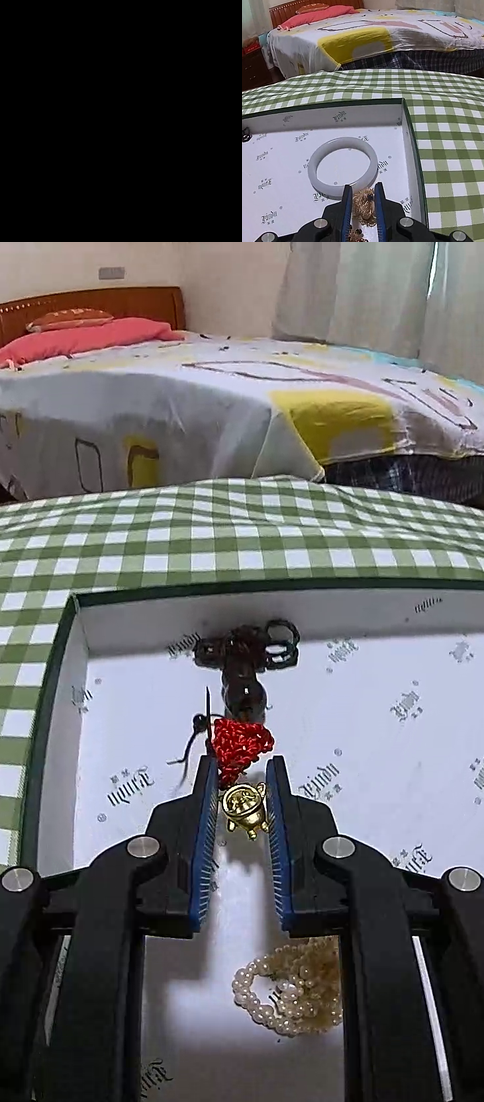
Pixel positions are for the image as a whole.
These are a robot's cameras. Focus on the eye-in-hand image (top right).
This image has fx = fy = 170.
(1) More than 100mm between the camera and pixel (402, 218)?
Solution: no
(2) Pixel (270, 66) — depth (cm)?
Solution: 199cm
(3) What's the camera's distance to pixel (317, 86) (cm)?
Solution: 36cm
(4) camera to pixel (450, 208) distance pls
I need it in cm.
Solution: 12cm
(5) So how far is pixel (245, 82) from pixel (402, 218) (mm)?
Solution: 2255mm
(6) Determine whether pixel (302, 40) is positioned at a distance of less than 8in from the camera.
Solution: no
